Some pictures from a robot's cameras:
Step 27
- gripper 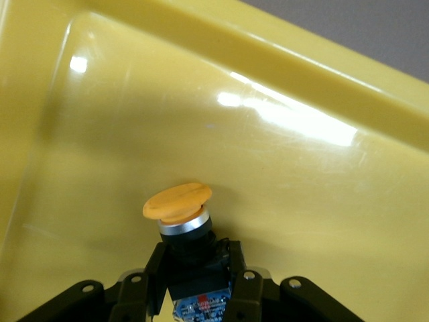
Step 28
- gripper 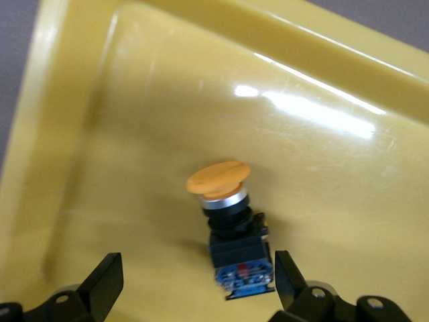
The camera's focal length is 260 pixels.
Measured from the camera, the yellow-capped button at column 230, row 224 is 15.0cm away.
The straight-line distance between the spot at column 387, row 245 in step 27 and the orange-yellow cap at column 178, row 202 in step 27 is 13.4cm.
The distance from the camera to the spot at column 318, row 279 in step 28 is 18.0cm.
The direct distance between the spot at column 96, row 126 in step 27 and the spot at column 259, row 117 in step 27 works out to 9.7cm.
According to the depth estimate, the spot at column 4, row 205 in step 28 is 15.8cm from the camera.
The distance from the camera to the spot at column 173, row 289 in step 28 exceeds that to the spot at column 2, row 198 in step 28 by 3.5cm.
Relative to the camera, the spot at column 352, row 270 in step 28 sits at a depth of 17.6cm.
